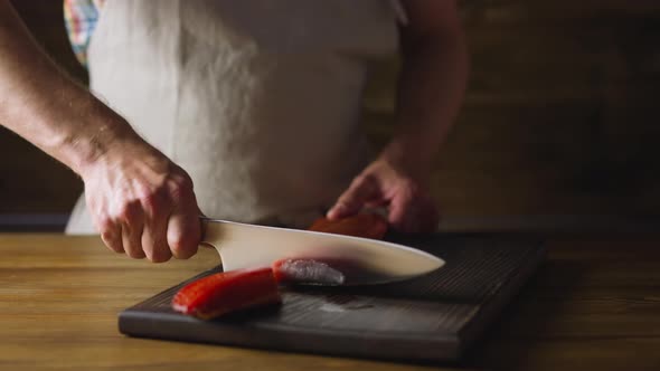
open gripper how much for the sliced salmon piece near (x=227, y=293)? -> 3.2cm
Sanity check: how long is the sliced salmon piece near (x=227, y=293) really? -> 8.6cm
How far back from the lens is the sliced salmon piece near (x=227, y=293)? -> 92.3cm
